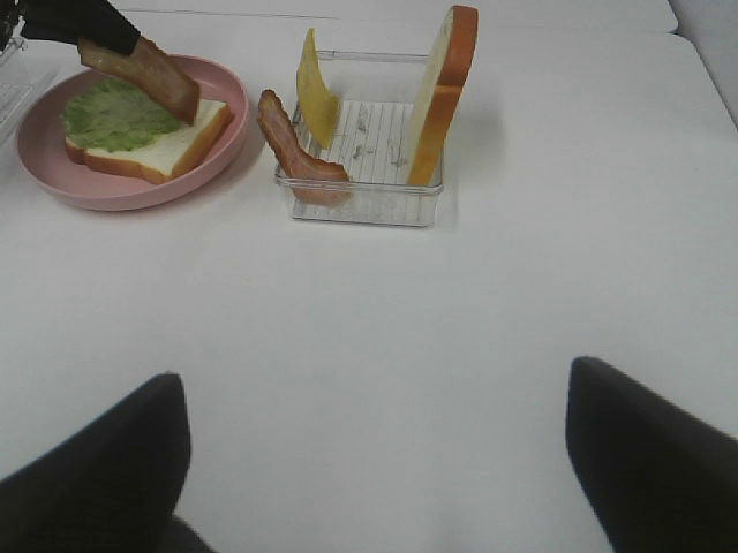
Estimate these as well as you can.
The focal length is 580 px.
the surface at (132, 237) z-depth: 0.476 m
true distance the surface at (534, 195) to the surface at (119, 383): 0.360 m
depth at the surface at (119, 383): 0.391 m
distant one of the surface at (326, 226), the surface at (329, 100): the surface at (329, 100)
